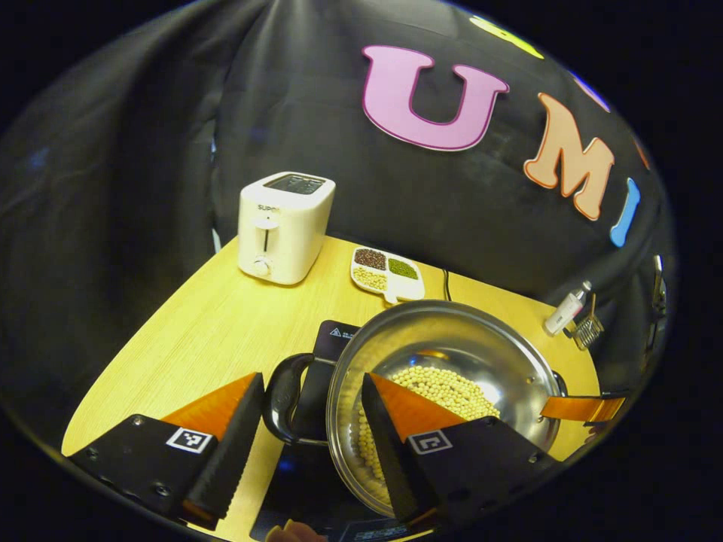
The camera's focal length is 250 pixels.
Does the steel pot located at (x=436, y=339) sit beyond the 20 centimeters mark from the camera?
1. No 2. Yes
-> 2. Yes
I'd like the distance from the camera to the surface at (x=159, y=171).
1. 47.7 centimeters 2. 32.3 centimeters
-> 2. 32.3 centimeters
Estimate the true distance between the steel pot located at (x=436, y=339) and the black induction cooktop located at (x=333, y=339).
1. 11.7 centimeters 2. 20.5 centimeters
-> 1. 11.7 centimeters
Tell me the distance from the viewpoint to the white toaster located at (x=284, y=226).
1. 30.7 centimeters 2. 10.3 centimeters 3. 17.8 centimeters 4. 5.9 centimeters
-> 1. 30.7 centimeters
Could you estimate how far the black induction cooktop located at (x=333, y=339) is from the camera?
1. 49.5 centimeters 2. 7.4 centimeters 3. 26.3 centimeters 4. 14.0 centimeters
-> 3. 26.3 centimeters
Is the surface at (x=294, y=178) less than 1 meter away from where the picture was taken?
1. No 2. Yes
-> 2. Yes
